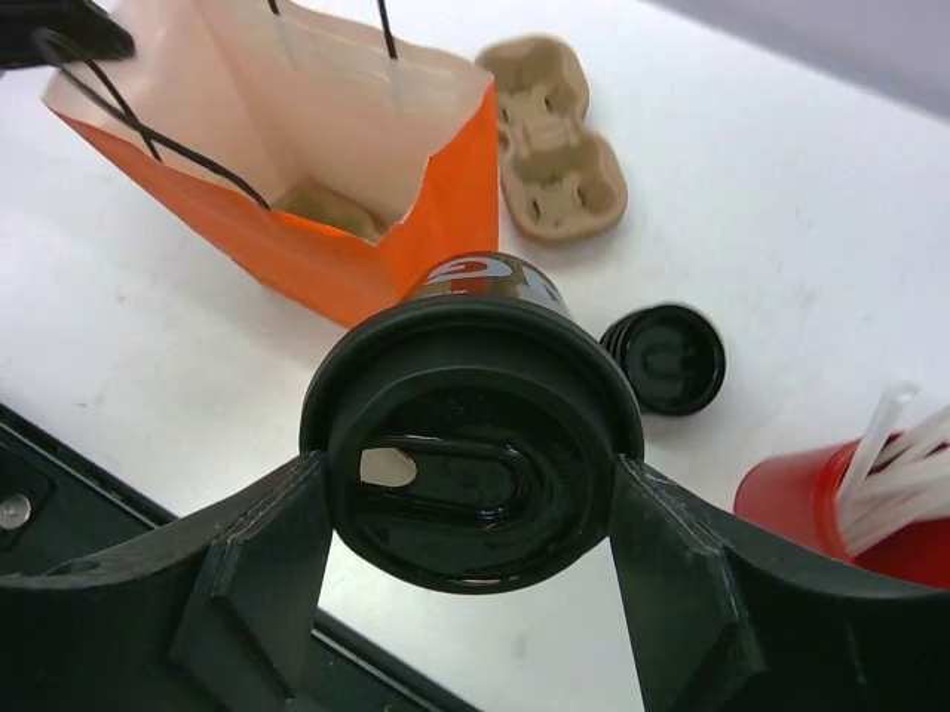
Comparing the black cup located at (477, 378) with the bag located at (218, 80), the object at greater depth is the bag.
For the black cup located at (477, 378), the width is 8 cm.
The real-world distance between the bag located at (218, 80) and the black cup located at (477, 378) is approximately 38 cm.
